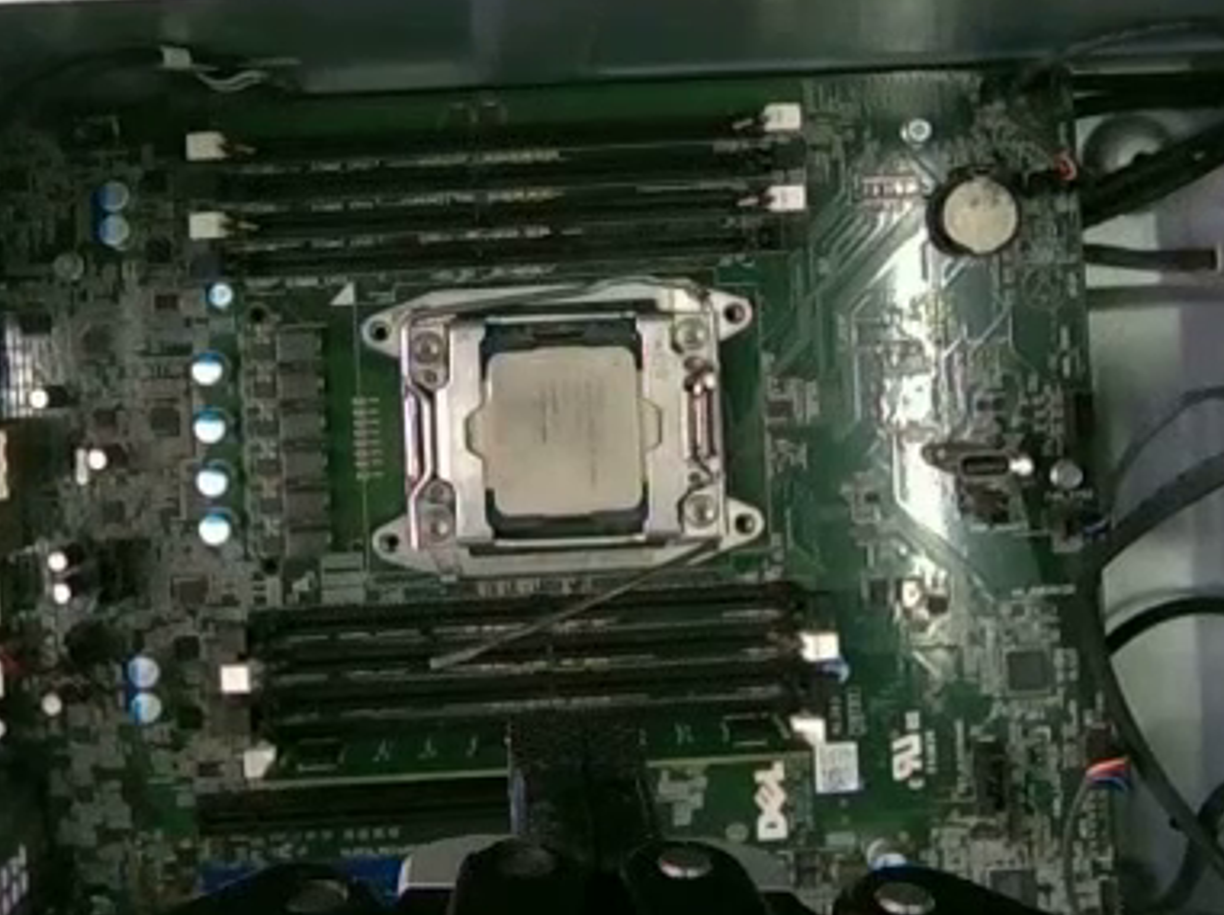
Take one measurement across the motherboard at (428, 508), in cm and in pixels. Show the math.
Actual span ~ 28.6 cm
Endpoints: (19, 518), (1095, 493)
Apparent span = sqrt((1095 - 19)**2 + (518 - 493)**2) = 1076 px
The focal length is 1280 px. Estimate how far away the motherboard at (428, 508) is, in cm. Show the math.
Depth = focal length * actual span / apparent span = 1280 * 28.6 / 1076 = 34.0 cm
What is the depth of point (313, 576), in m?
0.336
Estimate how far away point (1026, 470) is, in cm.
32.8
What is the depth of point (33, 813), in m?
0.331
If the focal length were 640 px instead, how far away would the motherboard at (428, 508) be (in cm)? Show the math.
Depth = focal length * actual span / apparent span = 640 * 28.6 / 1076 = 17.0 cm
